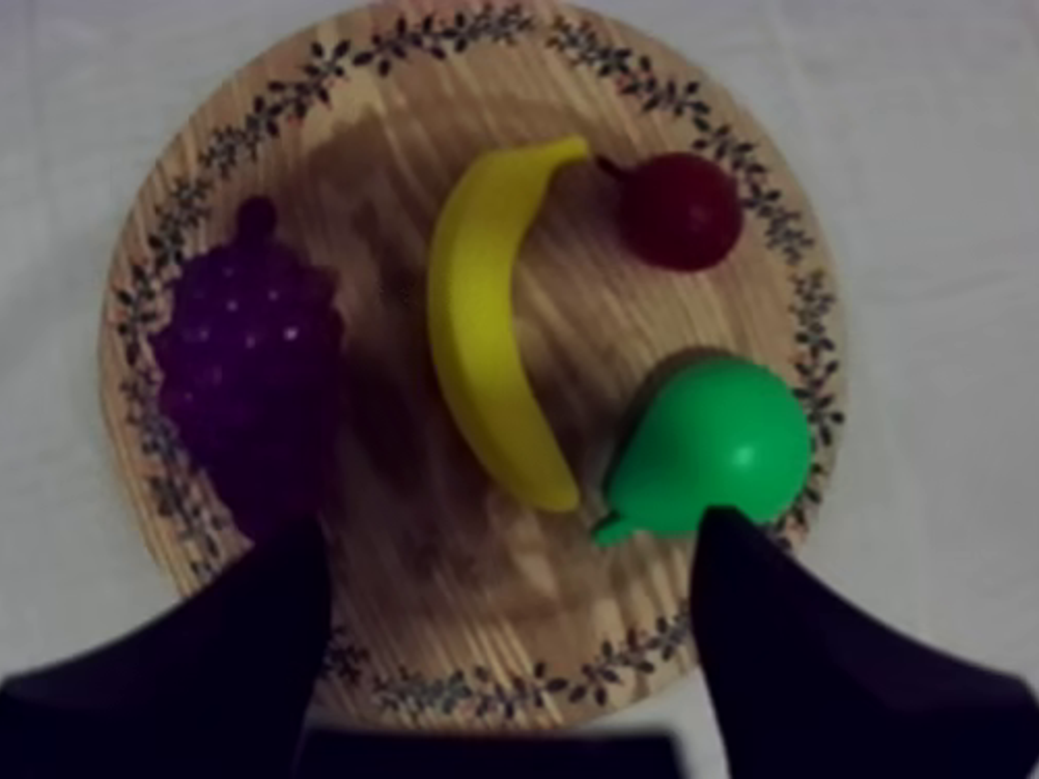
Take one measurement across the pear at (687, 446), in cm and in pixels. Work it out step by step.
Real size ≈ 7.2 cm
Edge pixels: (618, 455), (809, 432)
Size in the image = sqrt((809 - 618)^2 + (455 - 432)^2) = 192 px
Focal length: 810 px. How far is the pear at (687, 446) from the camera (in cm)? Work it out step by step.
Distance from the camera = focal length * real size / size in the image = 810 * 7.2 / 192 = 30.4 cm
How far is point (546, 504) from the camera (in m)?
0.30
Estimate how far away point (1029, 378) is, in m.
0.38
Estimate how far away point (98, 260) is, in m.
0.28
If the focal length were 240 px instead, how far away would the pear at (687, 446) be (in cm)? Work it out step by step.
Distance from the camera = focal length * real size / size in the image = 240 * 7.2 / 192 = 9.0 cm
